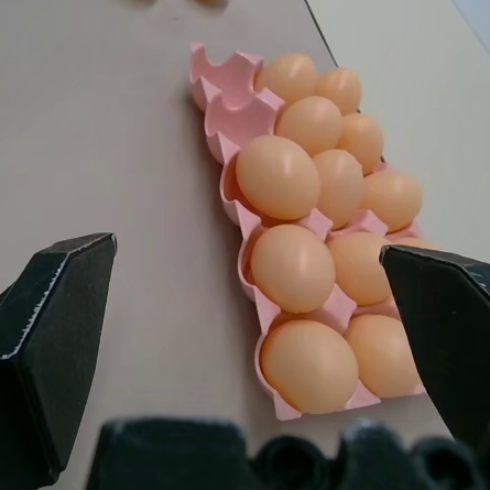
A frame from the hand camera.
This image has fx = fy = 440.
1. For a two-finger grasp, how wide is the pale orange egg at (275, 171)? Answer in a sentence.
I'd put it at 4.8 centimeters.
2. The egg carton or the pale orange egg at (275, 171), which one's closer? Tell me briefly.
The pale orange egg, by the look of it.
